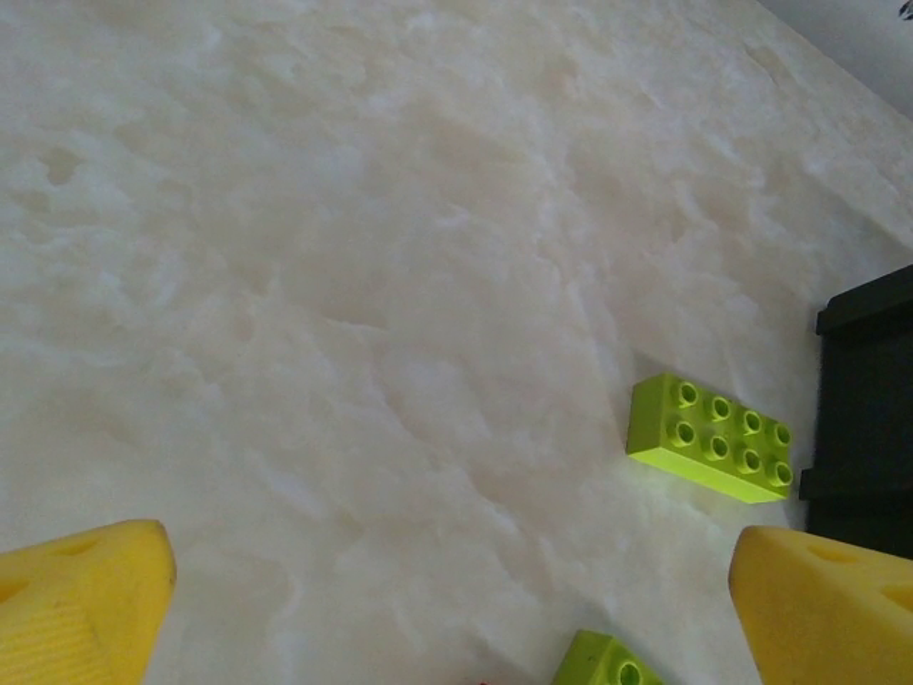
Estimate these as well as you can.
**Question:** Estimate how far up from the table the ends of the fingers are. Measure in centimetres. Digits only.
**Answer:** 8.9

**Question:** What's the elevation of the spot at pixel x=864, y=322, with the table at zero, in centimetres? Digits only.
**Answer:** 2.4

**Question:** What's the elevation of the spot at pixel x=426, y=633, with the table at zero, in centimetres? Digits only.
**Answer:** 0.0

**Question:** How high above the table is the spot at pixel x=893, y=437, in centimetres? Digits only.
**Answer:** 3.5

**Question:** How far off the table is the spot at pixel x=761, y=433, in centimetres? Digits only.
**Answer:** 2.0

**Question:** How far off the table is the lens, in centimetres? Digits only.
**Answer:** 18.1

